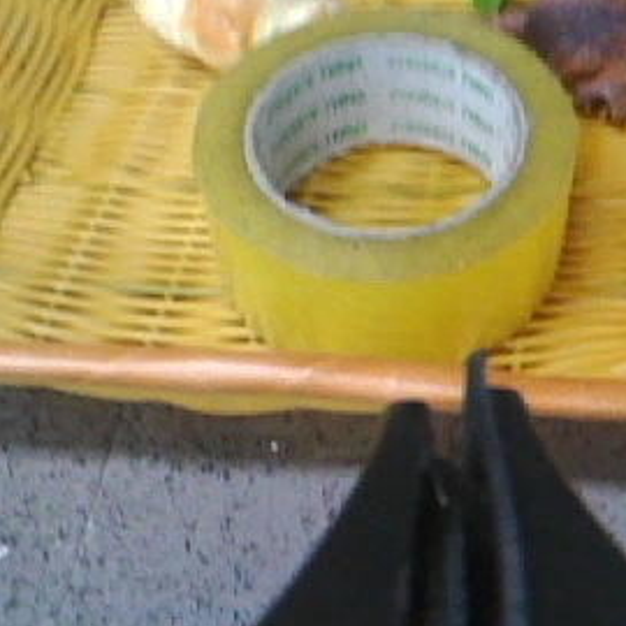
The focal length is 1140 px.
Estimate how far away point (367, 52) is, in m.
0.354
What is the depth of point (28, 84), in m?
0.396
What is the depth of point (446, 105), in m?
0.364
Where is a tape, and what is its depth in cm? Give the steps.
Pixel: (439, 290)
Opposite edges: (198, 174), (568, 194)
Apparent size = sqrt((568 - 198)^2 + (194 - 174)^2) = 371 px
Physical size: about 10.2 cm
Distance = focal length * physical size / apparent size = 1140 * 10.2 / 371 = 31.3 cm
